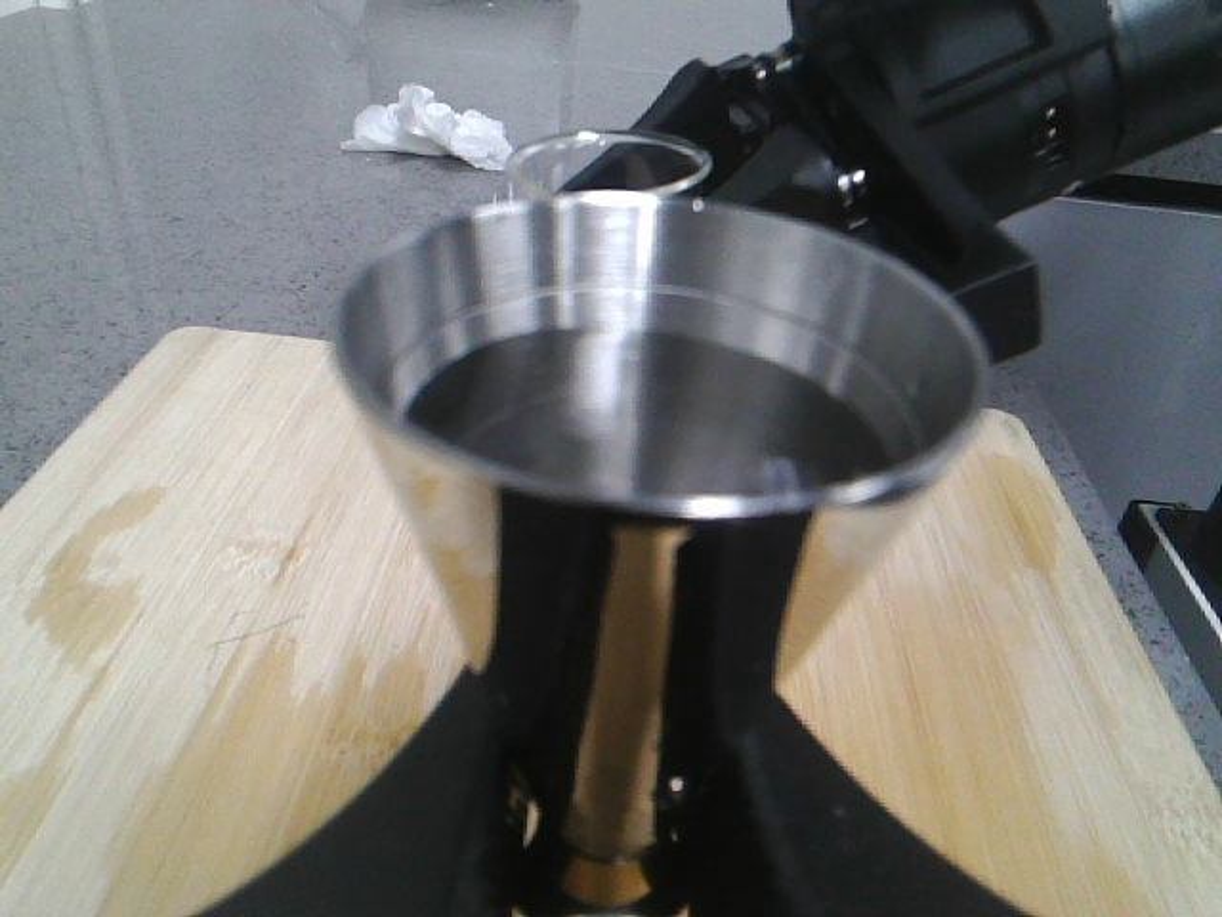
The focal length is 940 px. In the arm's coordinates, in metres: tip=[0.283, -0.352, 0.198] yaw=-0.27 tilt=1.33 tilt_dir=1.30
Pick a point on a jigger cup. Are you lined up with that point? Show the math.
Jigger cup: pixel (659, 419)
Spot straight below the gripper: (608, 687)
Error right in the picture ≈ 0.004 m
Error up in the picture ≈ -0.002 m
Picture right, in the arm's axes = (cos(yaw), sin(yaw)) = (cos(-0.27), sin(-0.27)) = (0.964, -0.267)
Picture up, in the arm's axes = (-sin(yaw), cos(yaw)) = (0.267, 0.964)
Move = error right * picture right + error up * picture up = 0.004 * (0.964, -0.267) + (-0.002) * (0.267, 0.964) = (0.003, -0.003) m
New position = tip + move = (0.283, -0.352) + (0.003, -0.003) = (0.286, -0.355) m
Length of the move = sqrt(0.003^2 + (-0.003)^2) = 0.004 m
Lined up (within 0.02 m)? 0.004 < 0.02, so yes
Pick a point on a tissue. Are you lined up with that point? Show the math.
Tissue: pixel (422, 125)
Spot straight below the gripper: (608, 687)
Error right in the picture ≈ -0.093 m
Error up in the picture ≈ 0.413 m
Picture right, in the arm's axes = (cos(yaw), sin(yaw)) = (cos(-0.27), sin(-0.27)) = (0.964, -0.267)
Picture up, in the arm's axes = (-sin(yaw), cos(yaw)) = (0.267, 0.964)
Move = error right * picture right + error up * picture up = -0.093 * (0.964, -0.267) + 0.413 * (0.267, 0.964) = (0.021, 0.423) m
New position = tip + move = (0.283, -0.352) + (0.021, 0.423) = (0.304, 0.071) m
Length of the move = sqrt(0.021^2 + 0.423^2) = 0.424 m
Lined up (within 0.02 m)? 0.424 >= 0.02, so no
